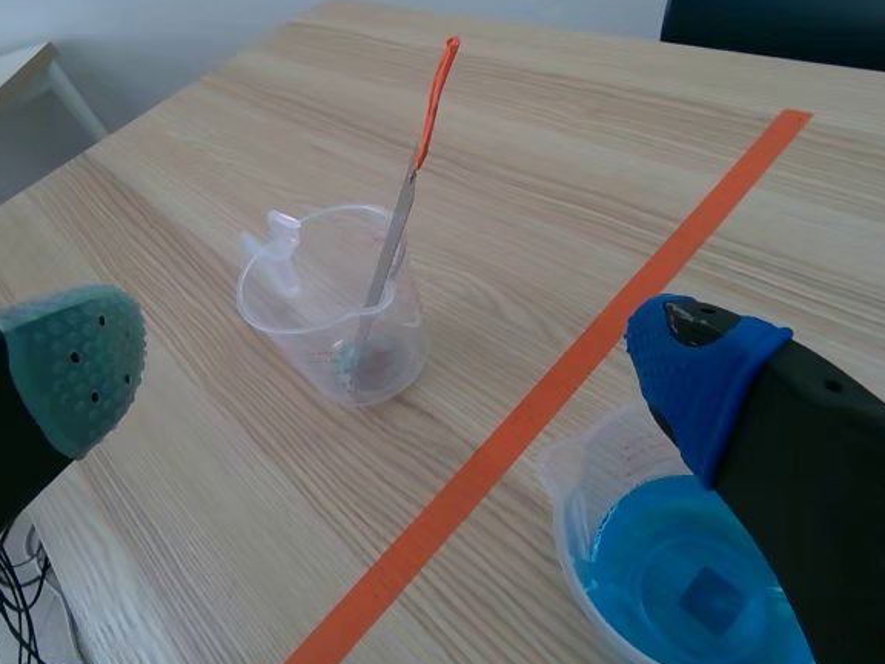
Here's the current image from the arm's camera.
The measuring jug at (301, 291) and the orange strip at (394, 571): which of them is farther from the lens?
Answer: The measuring jug
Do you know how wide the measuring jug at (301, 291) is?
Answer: About 9.0 cm
